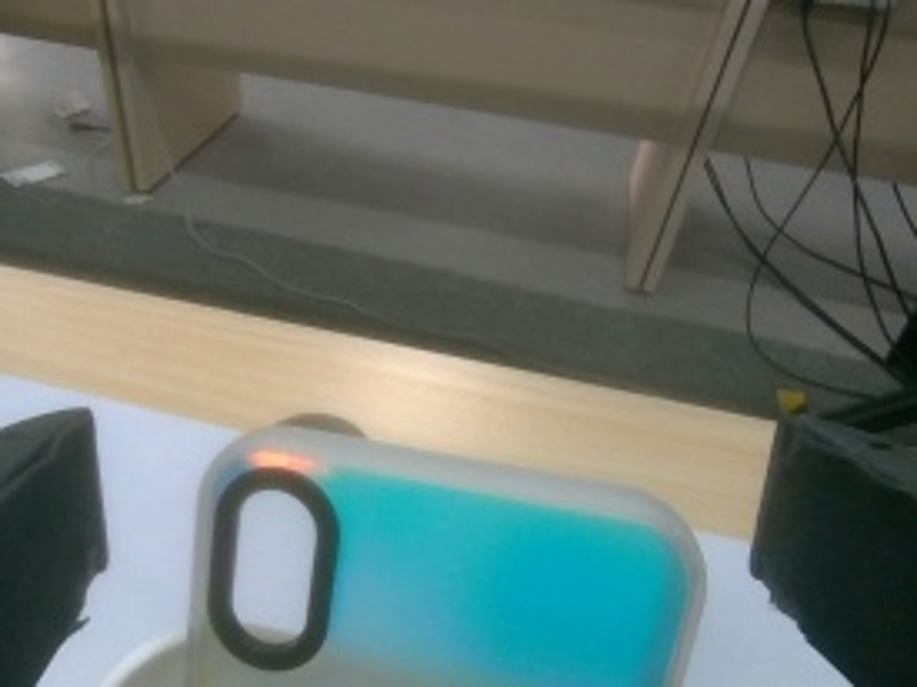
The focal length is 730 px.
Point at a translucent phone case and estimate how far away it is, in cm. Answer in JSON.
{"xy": [475, 665], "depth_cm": 11.2}
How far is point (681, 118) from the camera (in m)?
1.358
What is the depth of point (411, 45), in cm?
140.5
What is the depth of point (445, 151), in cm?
205.3
